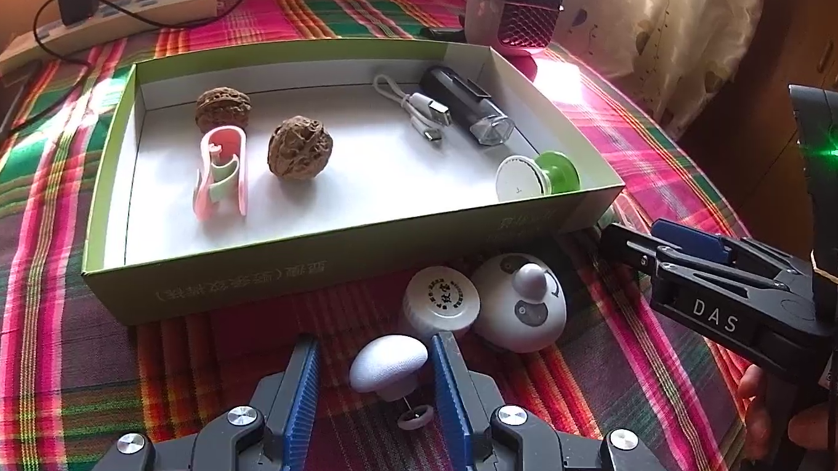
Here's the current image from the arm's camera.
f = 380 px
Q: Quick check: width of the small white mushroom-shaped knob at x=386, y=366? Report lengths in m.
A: 0.018 m.
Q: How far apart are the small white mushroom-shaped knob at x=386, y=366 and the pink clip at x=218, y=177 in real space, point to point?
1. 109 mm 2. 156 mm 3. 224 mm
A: 1
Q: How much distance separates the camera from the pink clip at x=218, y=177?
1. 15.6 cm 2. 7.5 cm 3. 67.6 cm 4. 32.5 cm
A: 1
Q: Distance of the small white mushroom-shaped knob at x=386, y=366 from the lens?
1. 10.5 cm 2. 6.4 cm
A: 1
